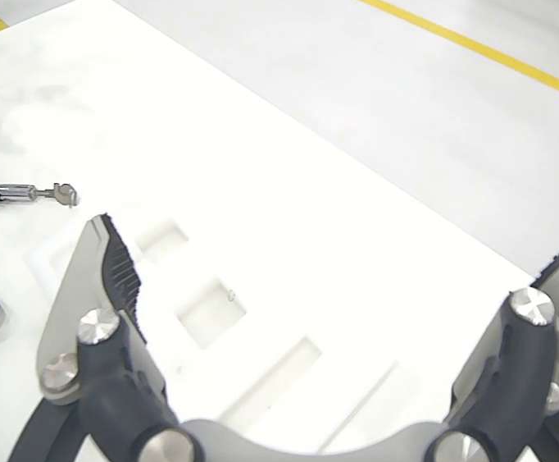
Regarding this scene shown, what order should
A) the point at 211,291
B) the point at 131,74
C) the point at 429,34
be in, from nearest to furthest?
the point at 211,291, the point at 131,74, the point at 429,34

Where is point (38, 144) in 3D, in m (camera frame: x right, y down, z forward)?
(-0.311, -0.112, 0.528)

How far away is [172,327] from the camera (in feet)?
1.183

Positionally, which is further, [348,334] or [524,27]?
[524,27]

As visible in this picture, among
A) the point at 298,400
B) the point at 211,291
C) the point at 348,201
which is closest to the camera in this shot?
the point at 298,400

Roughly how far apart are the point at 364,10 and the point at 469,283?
1.829 m

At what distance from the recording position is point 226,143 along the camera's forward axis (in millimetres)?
514

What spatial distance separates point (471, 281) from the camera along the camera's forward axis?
0.396 m

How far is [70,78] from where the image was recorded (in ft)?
1.947

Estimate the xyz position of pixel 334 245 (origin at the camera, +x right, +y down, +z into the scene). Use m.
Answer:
(0.058, 0.017, 0.429)

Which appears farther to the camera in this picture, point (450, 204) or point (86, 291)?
point (450, 204)

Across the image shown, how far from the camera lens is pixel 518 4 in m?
1.871

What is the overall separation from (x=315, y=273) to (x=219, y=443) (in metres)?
0.320

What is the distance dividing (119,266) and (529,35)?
7.430ft

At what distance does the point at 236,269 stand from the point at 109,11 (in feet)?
1.897

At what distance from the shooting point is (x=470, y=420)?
0.063 metres

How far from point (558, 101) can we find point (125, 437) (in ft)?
6.233

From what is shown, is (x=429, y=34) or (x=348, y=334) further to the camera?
(x=429, y=34)

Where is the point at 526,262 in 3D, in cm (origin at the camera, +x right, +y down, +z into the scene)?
(71.6, 9.9, 106.5)

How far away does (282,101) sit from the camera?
1.455 m

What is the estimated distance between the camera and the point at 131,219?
418 mm

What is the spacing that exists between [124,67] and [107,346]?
621 millimetres

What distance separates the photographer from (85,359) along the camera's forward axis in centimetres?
8.1
